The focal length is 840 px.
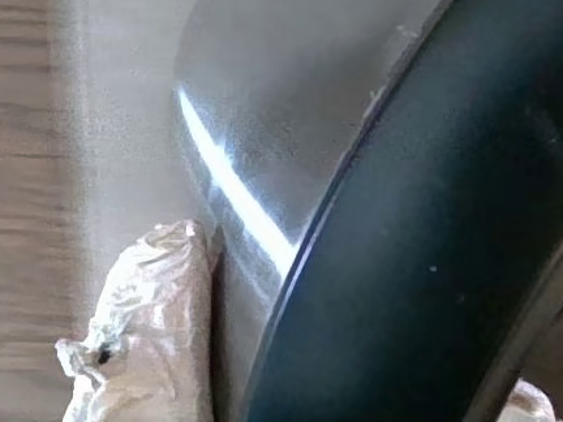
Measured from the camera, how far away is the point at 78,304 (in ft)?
1.402

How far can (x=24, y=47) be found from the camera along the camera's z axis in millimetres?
422

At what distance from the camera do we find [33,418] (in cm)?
43.7

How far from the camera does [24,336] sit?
1.420 ft

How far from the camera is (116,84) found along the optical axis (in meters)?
0.427

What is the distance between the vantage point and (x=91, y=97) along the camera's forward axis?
0.426 meters

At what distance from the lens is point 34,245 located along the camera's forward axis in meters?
0.429

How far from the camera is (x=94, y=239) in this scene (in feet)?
1.413

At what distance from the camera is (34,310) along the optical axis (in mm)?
432
